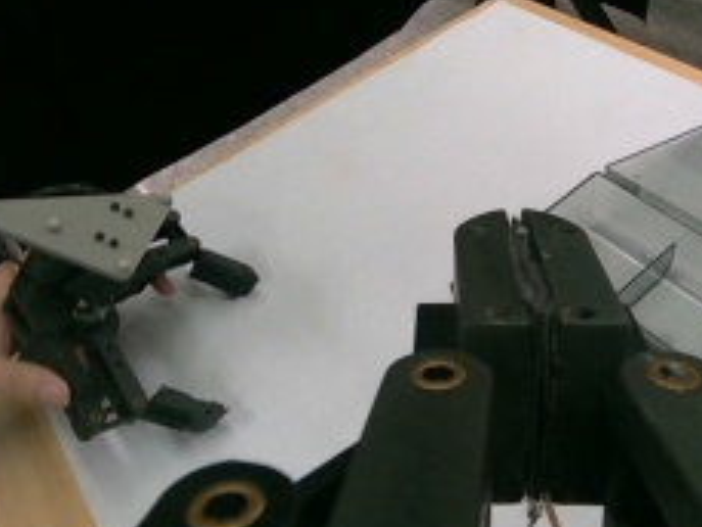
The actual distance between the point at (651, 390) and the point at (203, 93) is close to 1.266 m.
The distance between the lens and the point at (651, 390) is 0.065 m.
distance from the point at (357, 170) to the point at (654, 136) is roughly 0.226 m
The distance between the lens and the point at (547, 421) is 0.081 m.
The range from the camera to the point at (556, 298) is 0.081 m.
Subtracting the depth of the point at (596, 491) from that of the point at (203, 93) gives 1.173 m.
